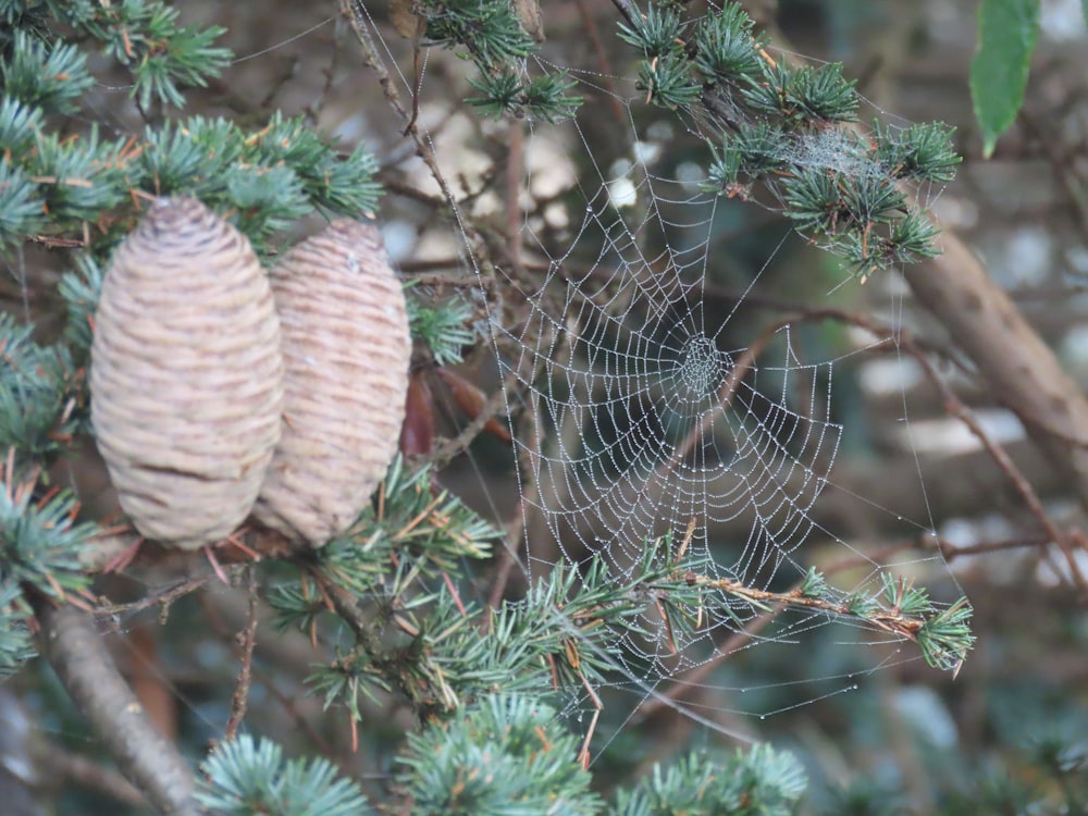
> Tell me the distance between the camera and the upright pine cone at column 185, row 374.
0.370 m
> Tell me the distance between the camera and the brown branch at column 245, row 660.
0.429 m
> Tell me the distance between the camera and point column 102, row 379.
0.370 m
